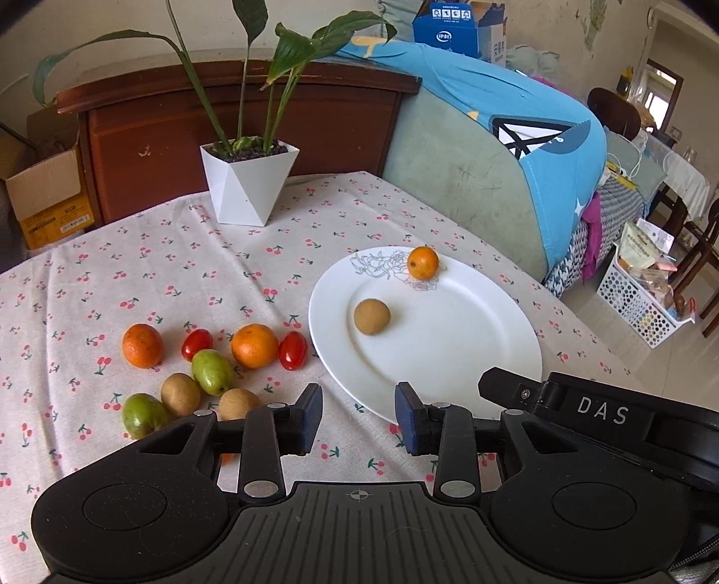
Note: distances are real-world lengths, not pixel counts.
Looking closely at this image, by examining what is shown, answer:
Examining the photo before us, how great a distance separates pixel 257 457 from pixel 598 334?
1280mm

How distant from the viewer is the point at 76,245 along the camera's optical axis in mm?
272

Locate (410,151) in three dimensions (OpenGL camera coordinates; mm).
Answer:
(81, 264, -510)

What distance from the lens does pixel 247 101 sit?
325 millimetres

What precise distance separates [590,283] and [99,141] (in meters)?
1.479

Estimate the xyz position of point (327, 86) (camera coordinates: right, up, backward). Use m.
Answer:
(-0.044, 0.297, -0.372)

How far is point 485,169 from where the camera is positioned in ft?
1.386

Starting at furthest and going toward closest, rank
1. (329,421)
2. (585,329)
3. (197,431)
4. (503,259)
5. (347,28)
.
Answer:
1. (503,259)
2. (585,329)
3. (347,28)
4. (329,421)
5. (197,431)

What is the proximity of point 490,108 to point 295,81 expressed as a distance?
0.263 m

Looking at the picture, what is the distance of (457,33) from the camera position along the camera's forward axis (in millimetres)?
450

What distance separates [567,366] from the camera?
0.289 metres

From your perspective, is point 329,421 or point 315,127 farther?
point 315,127

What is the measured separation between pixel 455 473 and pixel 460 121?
0.488 meters

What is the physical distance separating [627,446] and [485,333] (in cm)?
22.5

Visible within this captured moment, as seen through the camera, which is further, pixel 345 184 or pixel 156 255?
pixel 345 184

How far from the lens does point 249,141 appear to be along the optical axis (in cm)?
30.7

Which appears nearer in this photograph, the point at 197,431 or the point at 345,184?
the point at 197,431

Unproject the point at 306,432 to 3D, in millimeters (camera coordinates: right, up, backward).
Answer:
(-18, -40, -104)

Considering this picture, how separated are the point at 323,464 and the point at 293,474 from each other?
2.0cm

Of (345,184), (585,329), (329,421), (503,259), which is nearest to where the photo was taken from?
(329,421)

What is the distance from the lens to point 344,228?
387 millimetres

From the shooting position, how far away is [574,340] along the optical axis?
319 mm

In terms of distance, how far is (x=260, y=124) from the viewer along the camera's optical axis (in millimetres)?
363
